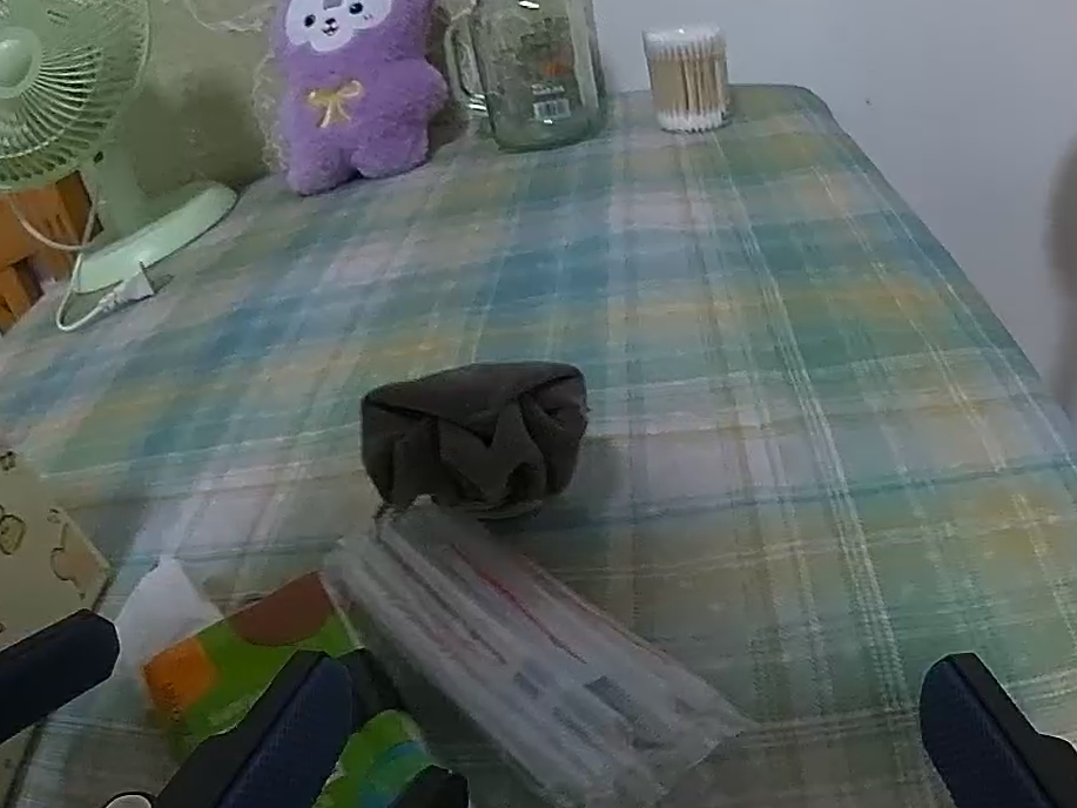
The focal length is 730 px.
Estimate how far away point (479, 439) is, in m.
0.166
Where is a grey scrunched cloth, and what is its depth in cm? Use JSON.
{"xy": [486, 440], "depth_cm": 16.7}
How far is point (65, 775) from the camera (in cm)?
15.1
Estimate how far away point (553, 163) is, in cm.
44.9
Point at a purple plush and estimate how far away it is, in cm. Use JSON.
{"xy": [349, 33], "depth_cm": 43.5}
